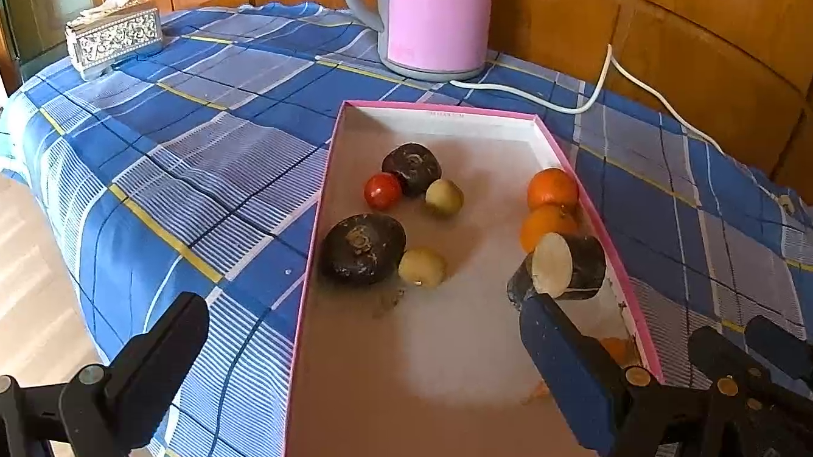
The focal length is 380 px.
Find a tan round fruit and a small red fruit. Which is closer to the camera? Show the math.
Tan round fruit: at (422, 266), depth ≈ 20.1 cm
Small red fruit: at (381, 190), depth ≈ 25.4 cm
Depths: 20.1 < 25.4
Closer to the camera: tan round fruit
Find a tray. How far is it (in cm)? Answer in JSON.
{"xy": [412, 401], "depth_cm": 16.1}
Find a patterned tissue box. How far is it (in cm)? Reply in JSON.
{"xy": [97, 39], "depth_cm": 46.7}
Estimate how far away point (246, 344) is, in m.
0.188
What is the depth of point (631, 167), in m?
0.332
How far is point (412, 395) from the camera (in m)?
0.164
